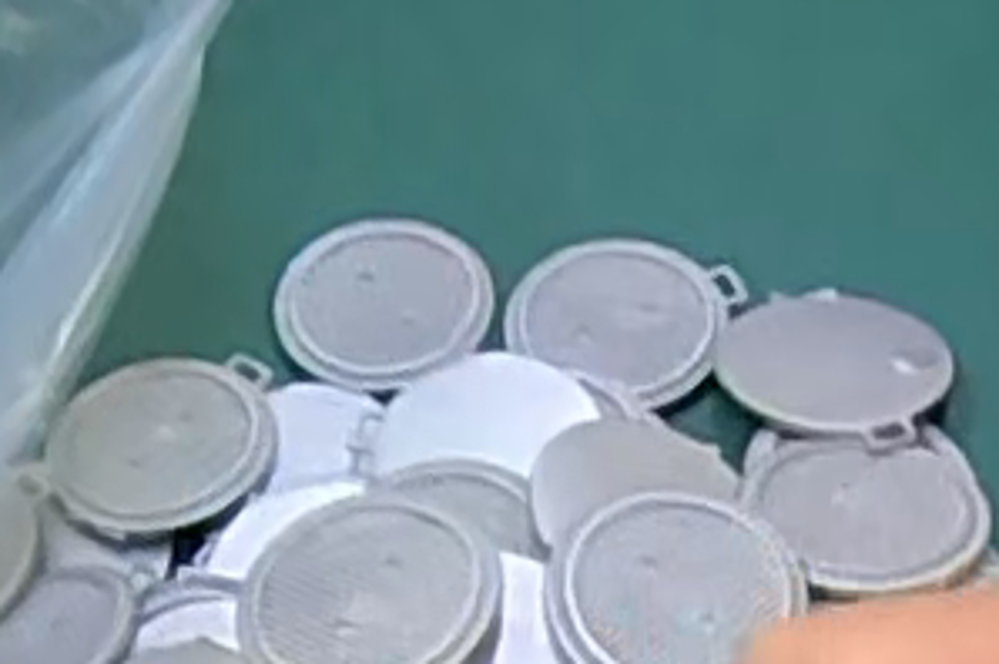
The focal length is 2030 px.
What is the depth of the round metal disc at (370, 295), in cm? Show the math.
Edge pixels: (271, 305), (495, 305)
Real size: about 4.3 cm
Size in pixels = 495 - 271 = 224 px
Distance from the camera = focal length * real size / size in pixels = 2030 * 4.3 / 224 = 39.0 cm
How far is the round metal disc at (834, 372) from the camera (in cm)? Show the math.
Edge pixels: (713, 359), (956, 366)
Real size: about 4.4 cm
Size in pixels = sqrt((956 - 713)^2 + (366 - 359)^2) = 243 px
Distance from the camera = focal length * real size / size in pixels = 2030 * 4.4 / 243 = 36.8 cm
